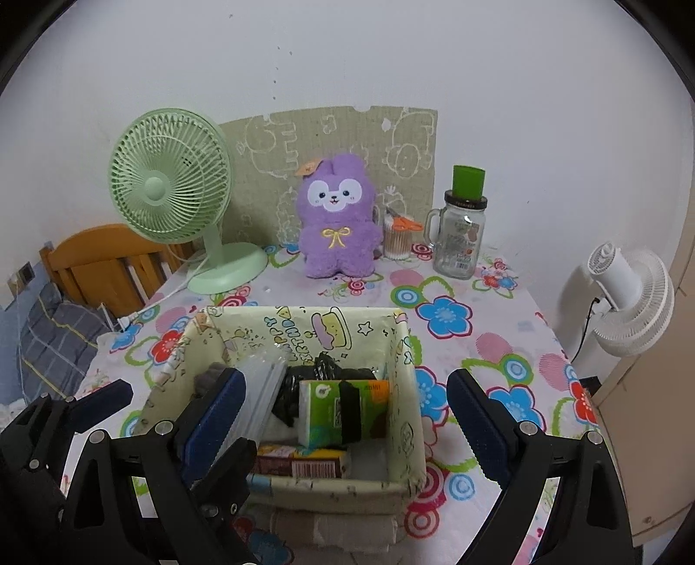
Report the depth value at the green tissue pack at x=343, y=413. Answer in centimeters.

19.1 centimeters

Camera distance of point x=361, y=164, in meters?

0.446 meters

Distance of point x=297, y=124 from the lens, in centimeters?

42.4 centimeters

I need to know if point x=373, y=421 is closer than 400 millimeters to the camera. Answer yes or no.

yes

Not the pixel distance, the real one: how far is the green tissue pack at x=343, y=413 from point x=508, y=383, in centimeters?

20.4 centimeters

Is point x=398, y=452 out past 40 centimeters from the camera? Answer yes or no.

no

